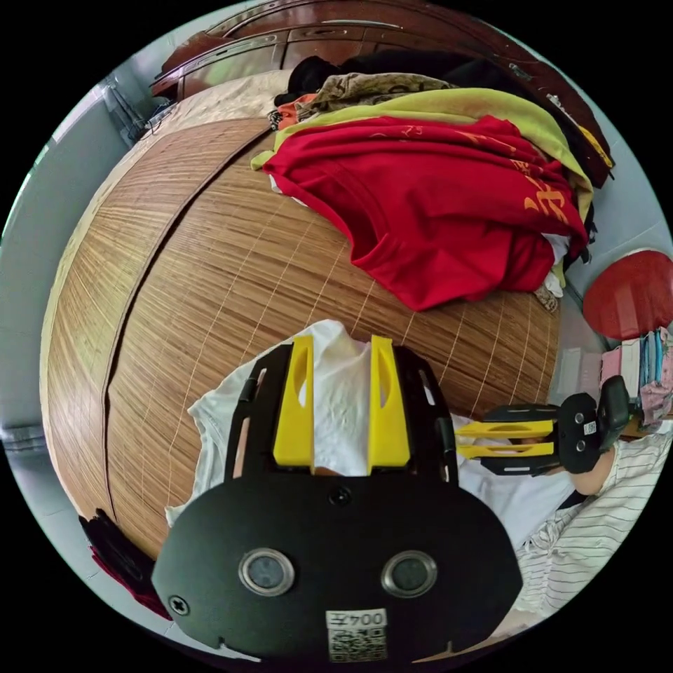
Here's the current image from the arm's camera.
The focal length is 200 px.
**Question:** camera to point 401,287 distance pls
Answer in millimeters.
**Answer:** approximately 213 mm

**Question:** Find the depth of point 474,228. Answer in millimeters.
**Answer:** approximately 185 mm

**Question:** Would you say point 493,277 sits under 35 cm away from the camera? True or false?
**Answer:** true

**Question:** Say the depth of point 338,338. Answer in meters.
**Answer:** approximately 0.194 m

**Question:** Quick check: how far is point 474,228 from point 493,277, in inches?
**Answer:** approximately 2.6 in

